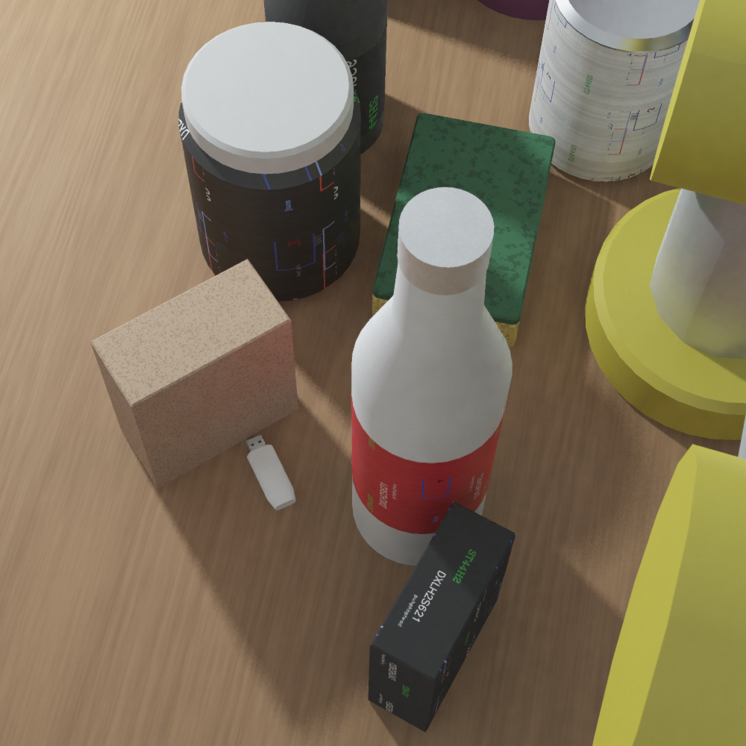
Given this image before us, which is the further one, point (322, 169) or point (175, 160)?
point (175, 160)

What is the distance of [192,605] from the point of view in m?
0.62

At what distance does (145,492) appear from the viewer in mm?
647

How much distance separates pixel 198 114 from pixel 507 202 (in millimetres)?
170

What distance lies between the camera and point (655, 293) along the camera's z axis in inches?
25.71

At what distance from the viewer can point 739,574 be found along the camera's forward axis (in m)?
0.28

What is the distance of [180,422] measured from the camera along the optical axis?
0.61m

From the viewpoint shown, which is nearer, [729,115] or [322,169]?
[729,115]

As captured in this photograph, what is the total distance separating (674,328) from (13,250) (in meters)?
0.33

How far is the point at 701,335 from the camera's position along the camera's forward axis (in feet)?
2.08

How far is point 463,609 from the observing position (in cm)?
53.7

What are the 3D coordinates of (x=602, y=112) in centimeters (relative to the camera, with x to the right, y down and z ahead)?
(11.0, -12.6, 67.5)

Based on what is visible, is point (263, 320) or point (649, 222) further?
point (649, 222)

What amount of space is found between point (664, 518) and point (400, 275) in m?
0.15

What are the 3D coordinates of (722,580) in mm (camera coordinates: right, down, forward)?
(70, 42, 281)

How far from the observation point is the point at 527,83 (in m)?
0.76

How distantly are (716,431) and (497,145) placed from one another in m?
0.18
